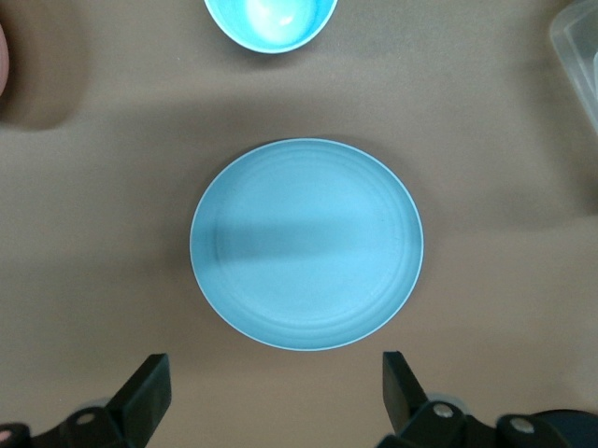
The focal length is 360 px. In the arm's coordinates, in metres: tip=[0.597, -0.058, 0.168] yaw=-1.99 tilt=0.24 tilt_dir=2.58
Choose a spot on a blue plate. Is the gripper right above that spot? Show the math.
Blue plate: at (308, 235)
Spot straight below the gripper: (293, 227)
Error right in the picture: about 0.014 m
Error up in the picture: about -0.008 m
Picture right, in the arm's axes = (cos(yaw), sin(yaw)) = (cos(-1.99), sin(-1.99)) = (-0.407, -0.913)
Picture up, in the arm's axes = (-sin(yaw), cos(yaw)) = (0.913, -0.407)
Move = error right * picture right + error up * picture up = 0.014 * (-0.407, -0.913) + (-0.008) * (0.913, -0.407) = (-0.013, -0.010) m
Goal = tip + move = (0.597, -0.058) + (-0.013, -0.010) = (0.584, -0.068) m
Distance to move = sqrt((-0.013)^2 + (-0.010)^2) = 0.016 m
Lined up (within 0.02 m)? 0.016 < 0.02, so yes
